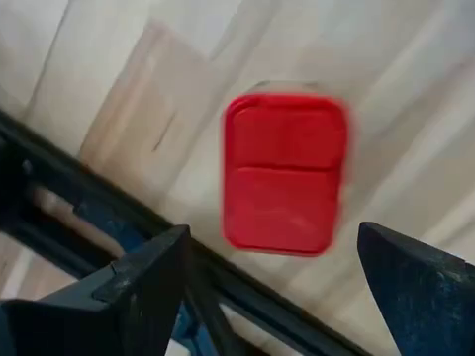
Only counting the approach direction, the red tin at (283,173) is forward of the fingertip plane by 0.026 m.
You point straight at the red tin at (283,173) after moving 0.007 m to the right and 0.014 m up.
